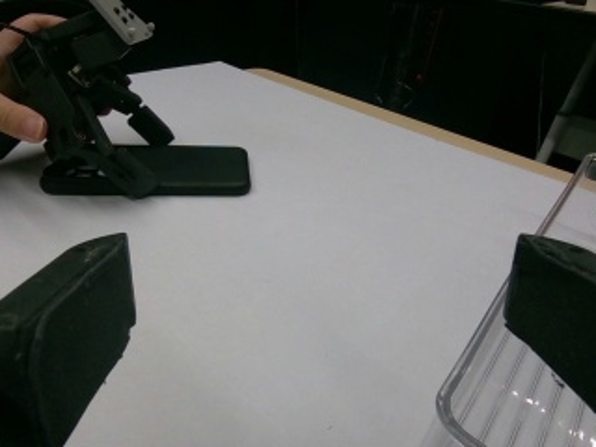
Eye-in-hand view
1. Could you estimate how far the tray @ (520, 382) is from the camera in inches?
Looks like 8.1 in.
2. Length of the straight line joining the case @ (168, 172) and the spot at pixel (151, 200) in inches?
I get 1.2 in.
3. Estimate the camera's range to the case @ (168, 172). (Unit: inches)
13.1 in from the camera.
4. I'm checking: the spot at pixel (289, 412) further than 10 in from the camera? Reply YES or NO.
NO.
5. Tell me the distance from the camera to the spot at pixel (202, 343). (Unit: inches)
8.2 in or so.
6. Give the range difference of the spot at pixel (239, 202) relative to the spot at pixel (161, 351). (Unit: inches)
Roughly 4.8 in farther from the camera.
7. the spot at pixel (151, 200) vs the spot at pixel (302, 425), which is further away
The spot at pixel (151, 200) is farther.
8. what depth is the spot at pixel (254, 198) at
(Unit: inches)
The spot at pixel (254, 198) sits about 13.1 in away.
